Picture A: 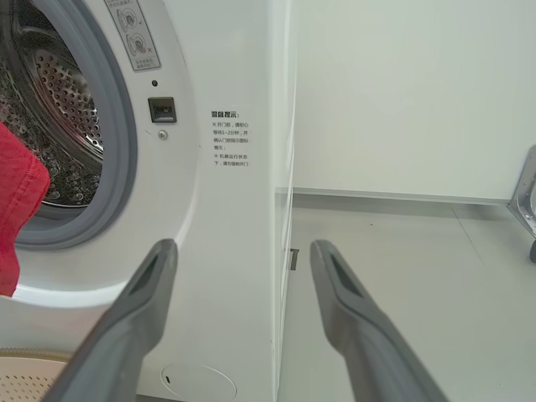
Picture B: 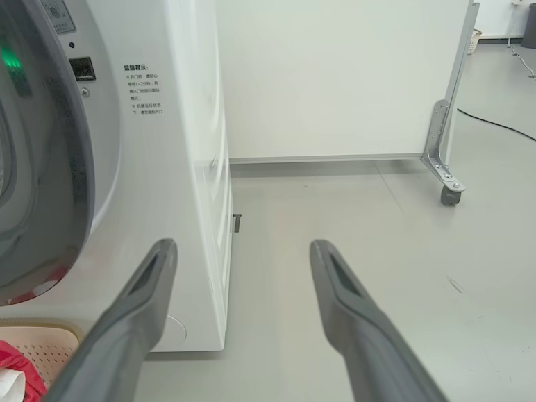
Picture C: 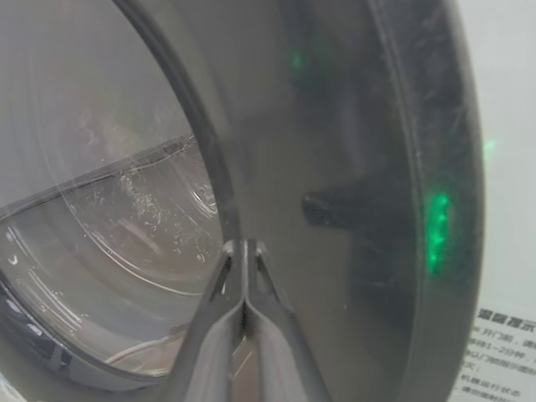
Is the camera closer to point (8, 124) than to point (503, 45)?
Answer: nope
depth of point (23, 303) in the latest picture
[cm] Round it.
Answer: 28
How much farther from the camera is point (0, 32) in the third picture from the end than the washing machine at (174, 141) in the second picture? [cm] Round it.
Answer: 22
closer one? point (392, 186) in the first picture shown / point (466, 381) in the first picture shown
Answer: point (466, 381) in the first picture shown
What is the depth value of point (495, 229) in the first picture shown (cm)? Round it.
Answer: 94
